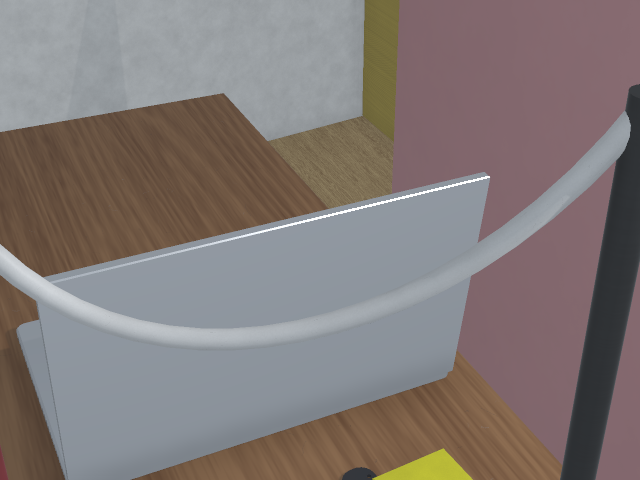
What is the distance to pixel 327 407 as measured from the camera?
0.830 meters

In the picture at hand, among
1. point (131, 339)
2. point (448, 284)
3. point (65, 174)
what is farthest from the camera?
point (65, 174)

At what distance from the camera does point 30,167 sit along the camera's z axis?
1.235 meters

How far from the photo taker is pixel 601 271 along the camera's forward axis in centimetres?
46.9

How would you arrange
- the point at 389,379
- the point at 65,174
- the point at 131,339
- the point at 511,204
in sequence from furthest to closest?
the point at 511,204, the point at 65,174, the point at 389,379, the point at 131,339

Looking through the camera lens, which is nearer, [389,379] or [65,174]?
[389,379]

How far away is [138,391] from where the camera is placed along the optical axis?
718 mm

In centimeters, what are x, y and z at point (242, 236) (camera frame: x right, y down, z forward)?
(-5.4, -0.2, 67.2)

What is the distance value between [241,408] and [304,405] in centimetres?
6.0

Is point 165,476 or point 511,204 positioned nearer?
point 165,476

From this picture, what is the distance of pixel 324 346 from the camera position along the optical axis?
0.780 metres

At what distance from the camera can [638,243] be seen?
0.455 metres

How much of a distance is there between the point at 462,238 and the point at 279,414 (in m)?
0.210

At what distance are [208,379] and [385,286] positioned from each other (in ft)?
0.512

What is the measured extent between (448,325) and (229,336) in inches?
14.44

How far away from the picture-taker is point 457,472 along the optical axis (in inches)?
29.67

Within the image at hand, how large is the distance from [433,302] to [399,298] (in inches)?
12.93

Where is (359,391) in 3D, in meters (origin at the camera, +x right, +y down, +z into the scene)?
(0.034, 0.130, 0.836)

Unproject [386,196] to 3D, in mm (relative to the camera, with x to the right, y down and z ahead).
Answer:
(49, -32, 717)

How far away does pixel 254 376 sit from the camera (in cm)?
76.4

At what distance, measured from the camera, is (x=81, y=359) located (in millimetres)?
675

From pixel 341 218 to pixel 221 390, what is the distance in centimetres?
17.1
